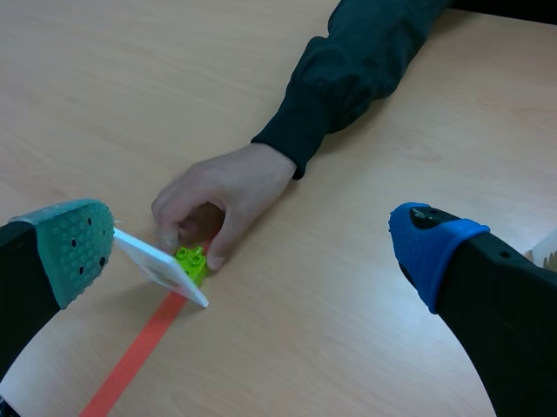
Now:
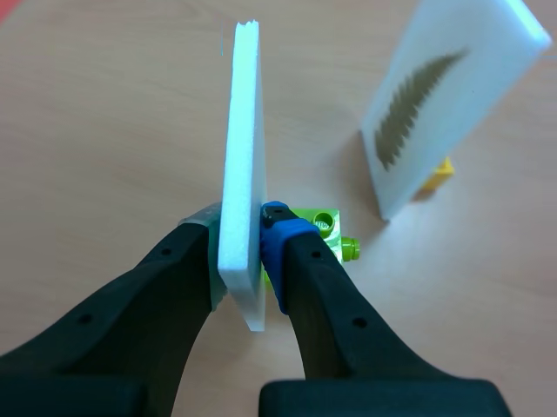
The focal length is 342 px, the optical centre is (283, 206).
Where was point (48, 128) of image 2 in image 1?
[327, 215]
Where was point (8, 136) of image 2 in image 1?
[306, 217]
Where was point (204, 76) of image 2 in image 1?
[418, 193]
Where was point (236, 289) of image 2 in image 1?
moved
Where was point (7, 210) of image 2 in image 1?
[308, 262]
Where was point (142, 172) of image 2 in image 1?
[380, 253]
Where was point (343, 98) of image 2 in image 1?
[517, 222]
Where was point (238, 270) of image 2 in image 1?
moved
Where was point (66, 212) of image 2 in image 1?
[338, 269]
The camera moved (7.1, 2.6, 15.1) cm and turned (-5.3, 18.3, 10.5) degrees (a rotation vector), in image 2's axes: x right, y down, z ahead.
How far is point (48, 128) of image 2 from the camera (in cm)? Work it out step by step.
In image 1: (327, 215)
Lens distortion: small
Without the rotation = (327, 215) rotated by (5.3, -18.3, -10.5) degrees = (215, 185)
Shift in x = 215 - 48 = 167 px
Pixels from centre = 215 - 283 = -68 px
Depth = (focal length * move right - pixels from centre * move ahead) / shift = (342 * 7.1 - (-68) * 15.1) / 167 = (2428.2 - (-1026.8)) / 167 = 3455 / 167 = 20.7 cm
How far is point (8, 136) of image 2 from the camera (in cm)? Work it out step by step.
In image 1: (306, 217)
Lens distortion: too large to triangulate
Estimated depth: about 19.6 cm
